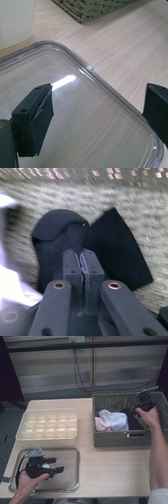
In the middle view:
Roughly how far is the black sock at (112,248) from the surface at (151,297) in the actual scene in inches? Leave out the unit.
2.4
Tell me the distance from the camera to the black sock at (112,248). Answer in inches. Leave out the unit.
6.6
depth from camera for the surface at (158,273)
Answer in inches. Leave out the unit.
6.4
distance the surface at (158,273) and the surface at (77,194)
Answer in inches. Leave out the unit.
5.2
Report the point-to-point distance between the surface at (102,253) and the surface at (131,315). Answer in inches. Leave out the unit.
4.6
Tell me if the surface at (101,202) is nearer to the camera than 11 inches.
yes
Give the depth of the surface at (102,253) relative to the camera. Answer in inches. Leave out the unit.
6.7
